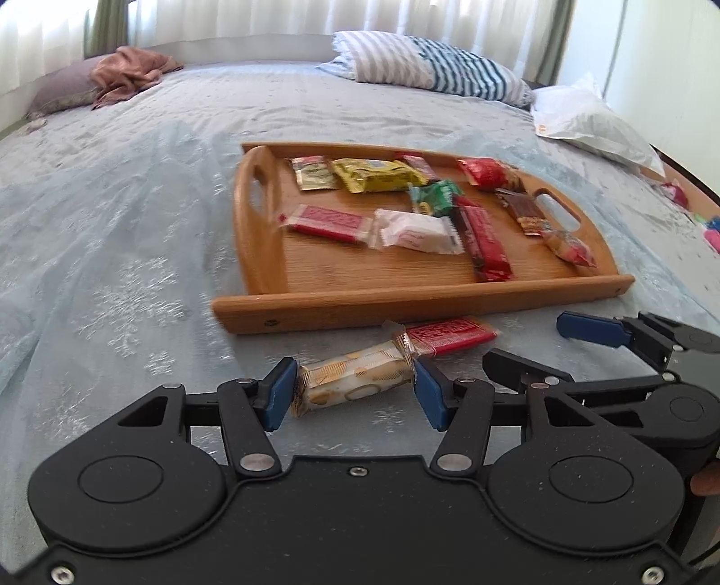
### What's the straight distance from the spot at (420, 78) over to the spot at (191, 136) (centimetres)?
99.1

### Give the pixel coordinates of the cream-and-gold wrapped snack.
(353, 383)

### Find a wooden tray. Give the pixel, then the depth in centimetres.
(405, 306), 19.6 cm

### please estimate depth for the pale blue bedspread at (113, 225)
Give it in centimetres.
22.3

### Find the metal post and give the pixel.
no metal post in view

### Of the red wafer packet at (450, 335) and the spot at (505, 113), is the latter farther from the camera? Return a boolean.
true

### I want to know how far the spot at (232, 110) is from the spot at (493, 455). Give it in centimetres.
65.4

